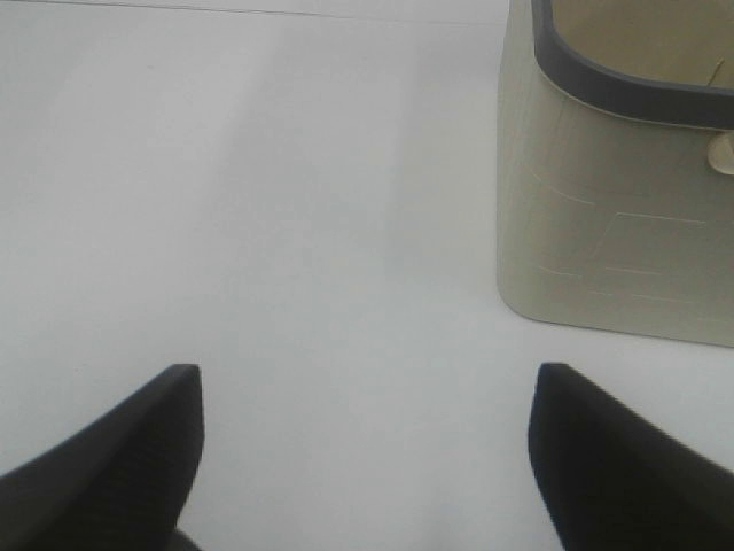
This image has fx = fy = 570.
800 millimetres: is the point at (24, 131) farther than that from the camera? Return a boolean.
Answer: false
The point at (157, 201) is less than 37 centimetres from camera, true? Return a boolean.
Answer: false
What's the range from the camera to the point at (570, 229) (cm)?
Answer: Close to 32.0 centimetres.
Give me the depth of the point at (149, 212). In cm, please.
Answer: Close to 45.1 centimetres.
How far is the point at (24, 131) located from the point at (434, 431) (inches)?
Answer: Around 16.6 inches, point to point.
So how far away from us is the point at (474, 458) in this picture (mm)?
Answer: That's 342 millimetres.
